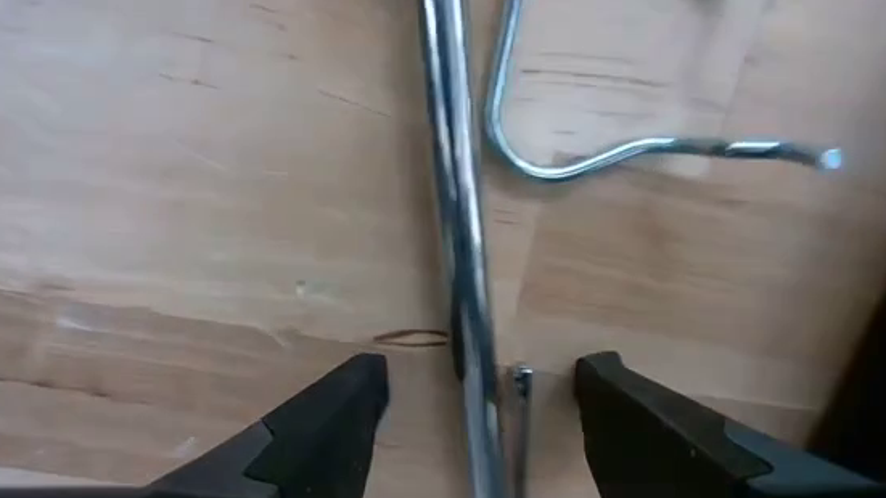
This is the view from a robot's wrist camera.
Question: Lining up with the shiny metal rod near (460, 236) — what's the left/right and up/down move for the gripper?
Options: left 0.2 inches / up 1.3 inches | left 0.2 inches / down 1.3 inches
Answer: left 0.2 inches / up 1.3 inches

